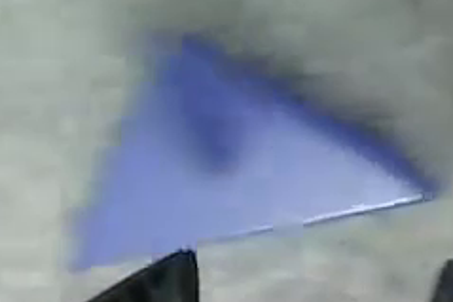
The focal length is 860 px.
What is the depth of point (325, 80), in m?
0.145
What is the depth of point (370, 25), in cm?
14.0
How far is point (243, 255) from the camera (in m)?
0.159
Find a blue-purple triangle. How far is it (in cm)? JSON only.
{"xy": [234, 162], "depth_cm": 14.9}
